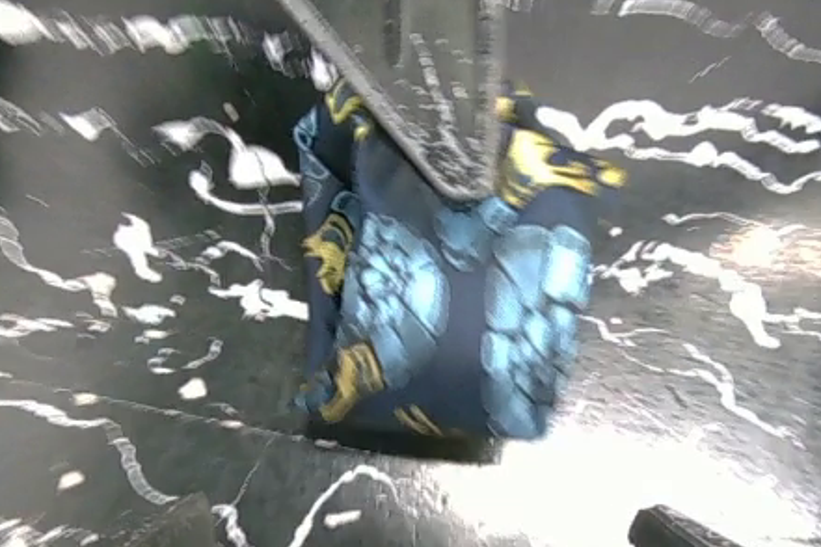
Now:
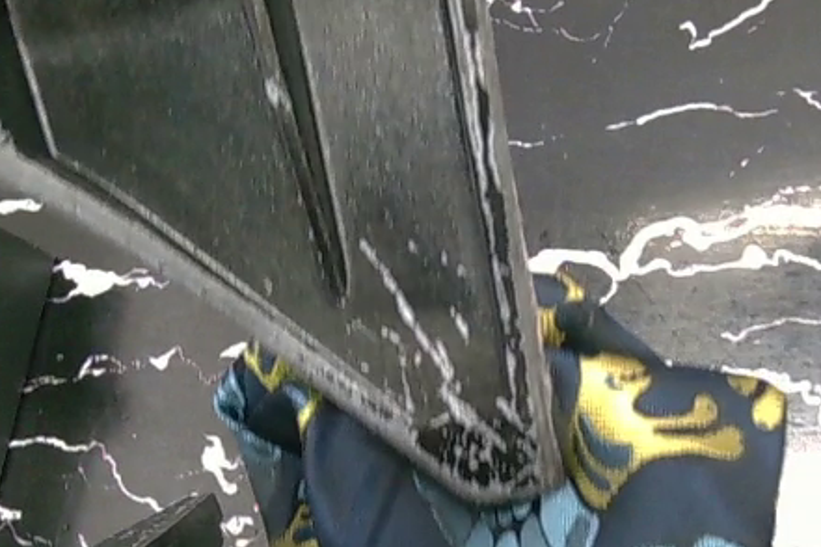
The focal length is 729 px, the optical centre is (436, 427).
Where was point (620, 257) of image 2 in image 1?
[587, 127]
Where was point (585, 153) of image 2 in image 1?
[569, 23]
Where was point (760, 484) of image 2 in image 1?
moved
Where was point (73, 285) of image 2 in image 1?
out of view
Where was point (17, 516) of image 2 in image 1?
out of view
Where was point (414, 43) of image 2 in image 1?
out of view
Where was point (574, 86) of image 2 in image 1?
out of view
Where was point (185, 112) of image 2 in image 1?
out of view
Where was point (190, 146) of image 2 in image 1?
out of view
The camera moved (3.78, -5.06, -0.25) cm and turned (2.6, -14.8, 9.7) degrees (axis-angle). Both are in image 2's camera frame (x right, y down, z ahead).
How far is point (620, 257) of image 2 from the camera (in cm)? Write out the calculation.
Match in image 1: (587, 127)
Lens distortion: small
Corrected for the turn = (587, 127) rotated by (-2.6, 14.8, -9.7) degrees = (737, 103)
Disparity in y = 103 − 257 = -154 px
Pixels from centre = 103 − 427 = -324 px
Depth = (focal length × move down − pixels from centre × move ahead) ÷ disparity = (729 × (-5.06) − (-324) × (-0.25)) ÷ (-154) = (-3688.74 − 81) ÷ (-154) = -3769.74 ÷ (-154) = 24.5 cm
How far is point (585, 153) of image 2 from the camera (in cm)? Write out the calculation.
Match in image 1: (569, 23)
Lens distortion: small
Corrected for the turn = (569, 23) rotated by (-2.6, 14.8, -9.7) degrees = (697, 5)
Disparity in y = 5 − 153 = -148 px
Pixels from centre = 5 − 427 = -422 px
Depth = (focal length × move down − pixels from centre × move ahead) ÷ disparity = (729 × (-5.06) − (-422) × (-0.25)) ÷ (-148) = (-3688.74 − 105.5) ÷ (-148) = -3794.24 ÷ (-148) = 25.6 cm
